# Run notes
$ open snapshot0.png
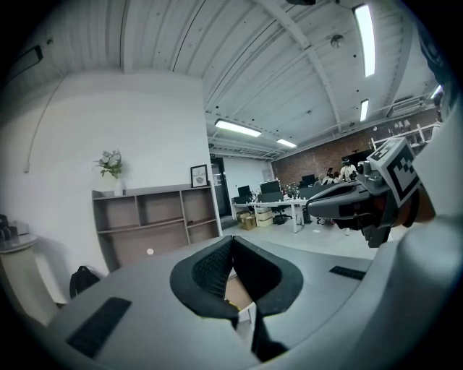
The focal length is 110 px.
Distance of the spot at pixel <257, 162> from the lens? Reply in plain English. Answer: The spot at pixel <257, 162> has a depth from the camera of 17.6 ft.
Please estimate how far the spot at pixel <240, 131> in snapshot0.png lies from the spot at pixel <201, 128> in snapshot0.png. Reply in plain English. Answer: The Euclidean distance from the spot at pixel <240, 131> in snapshot0.png to the spot at pixel <201, 128> in snapshot0.png measures 4.5 ft.
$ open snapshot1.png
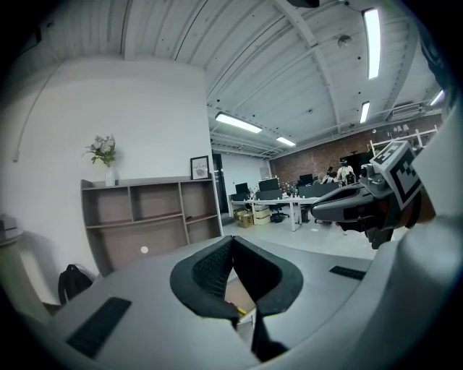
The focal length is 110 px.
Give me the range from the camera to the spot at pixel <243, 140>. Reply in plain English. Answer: The spot at pixel <243, 140> has a depth from the camera of 11.5 ft.
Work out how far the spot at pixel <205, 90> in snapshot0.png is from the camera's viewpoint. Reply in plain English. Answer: The range from the camera to the spot at pixel <205, 90> in snapshot0.png is 5.1 ft.
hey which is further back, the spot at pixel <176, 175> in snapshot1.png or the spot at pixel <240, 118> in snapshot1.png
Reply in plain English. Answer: Between the spot at pixel <176, 175> in snapshot1.png and the spot at pixel <240, 118> in snapshot1.png, the one lying at greater depth is the spot at pixel <240, 118> in snapshot1.png.
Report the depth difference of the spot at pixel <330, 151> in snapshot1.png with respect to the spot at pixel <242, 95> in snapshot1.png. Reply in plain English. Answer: The distance from the camera to the spot at pixel <330, 151> in snapshot1.png exceeds that to the spot at pixel <242, 95> in snapshot1.png by 5.9 ft.
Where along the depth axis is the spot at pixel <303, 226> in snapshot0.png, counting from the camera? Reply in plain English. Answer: The range from the camera to the spot at pixel <303, 226> in snapshot0.png is 8.3 ft.
